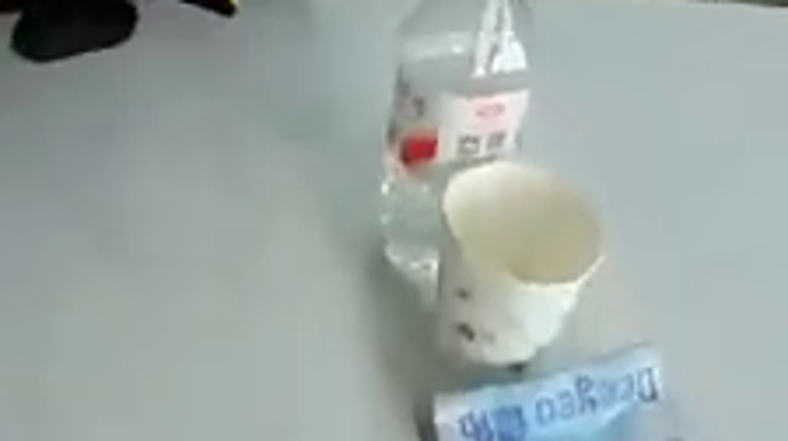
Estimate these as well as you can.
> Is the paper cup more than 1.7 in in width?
Yes
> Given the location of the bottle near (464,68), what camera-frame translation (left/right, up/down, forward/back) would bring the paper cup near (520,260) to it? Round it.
1 in to the left; 3 in up; 1 in forward
